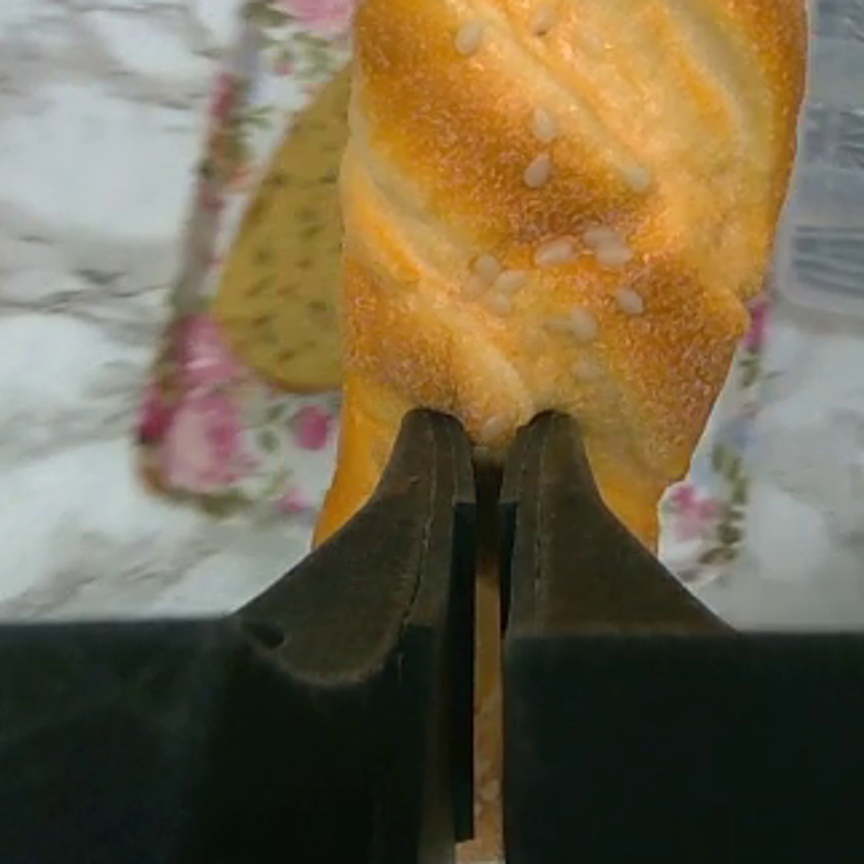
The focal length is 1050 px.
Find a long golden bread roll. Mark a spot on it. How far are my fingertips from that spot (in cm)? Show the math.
Where the fingertips would meet: at (504, 442), depth ≈ 14.9 cm
Long golden bread roll: at (579, 68), depth ≈ 13.0 cm
Ahead = object depth − fingertip depth = 13.0 − 14.9 = -1.9 cm
Right of the fingertips ≈ 1.0 cm
Down from the fingertips ≈ -4.9 cm
Total distance = √(ahead² + right² + down²) = √((-1.9)² + 1.0² + (-4.9)²) = 5.3 cm
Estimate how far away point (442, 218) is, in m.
0.14
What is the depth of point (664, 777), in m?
0.03
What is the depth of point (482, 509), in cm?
11.2
